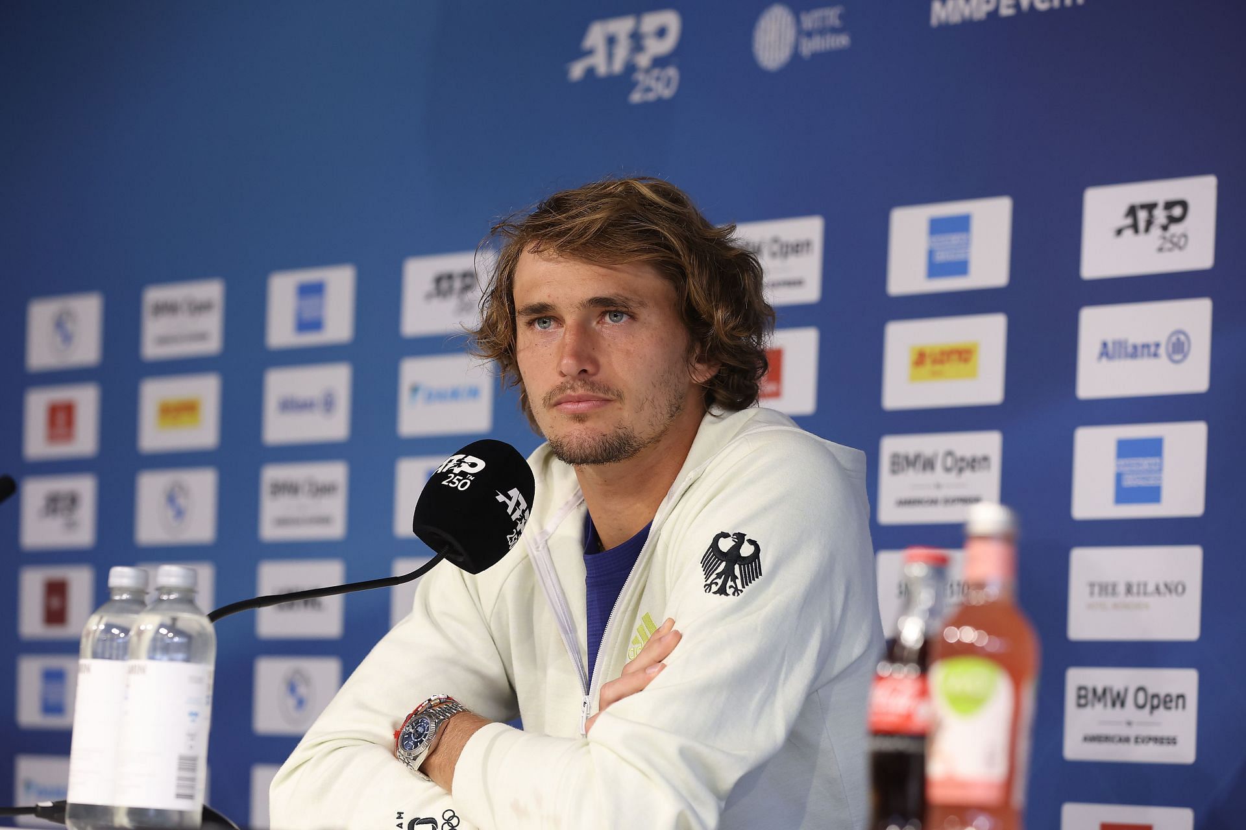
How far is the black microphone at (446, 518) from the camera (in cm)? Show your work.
Opposite edges: (214, 621), (494, 440)
Real size parallel to the image plane ≈ 23.2 cm
Size in the image = √((494 - 214)² + (621 - 440)²) = 333 px
Focal length ≈ 7420 px
Depth = focal length · real size / size in the image = 7420 · 23.2 / 333 = 516.9 cm
